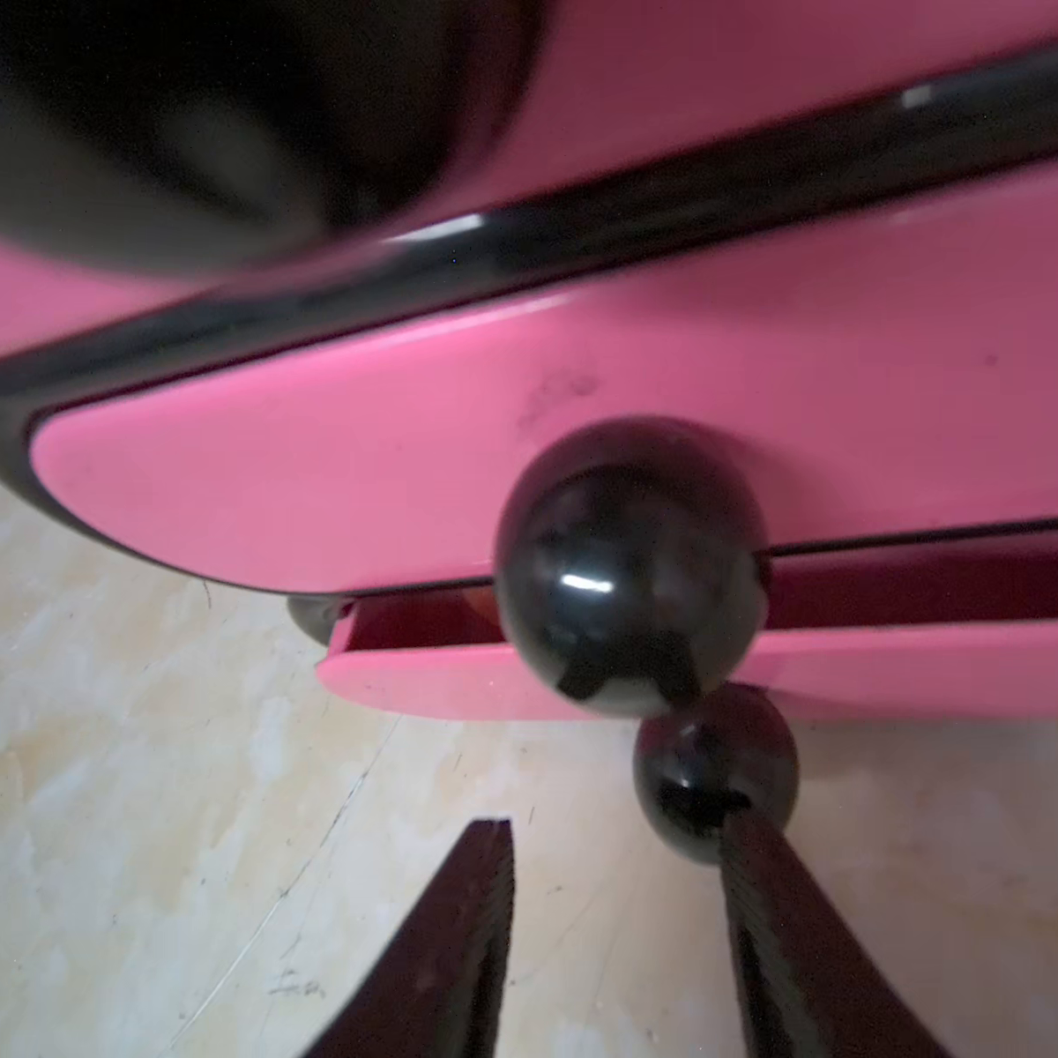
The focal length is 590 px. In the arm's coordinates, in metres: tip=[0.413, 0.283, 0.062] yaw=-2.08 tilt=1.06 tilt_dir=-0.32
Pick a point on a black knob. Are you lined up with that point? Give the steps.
Black knob: pixel (712, 755)
Going straight down, the gripper lands at: (677, 881)
Error right in the image: about 0.017 m
Error up in the image: about 0.014 m
Image right, in the arm's axes = (cos(yaw), sin(yaw)) = (cos(-2.08), sin(-2.08)) = (-0.487, -0.873)
Image up, in the arm's axes = (-sin(yaw), cos(yaw)) = (0.873, -0.487)
Move = error right * image right + error up * image up = 0.017 * (-0.487, -0.873) + 0.014 * (0.873, -0.487) = (0.004, -0.022) m
Target = tip + move = (0.413, 0.283) + (0.004, -0.022) = (0.417, 0.261) m
Distance to move = sqrt(0.004^2 + (-0.022)^2) = 0.022 m
Lined up (within 0.02 m)? 0.022 >= 0.02, so no
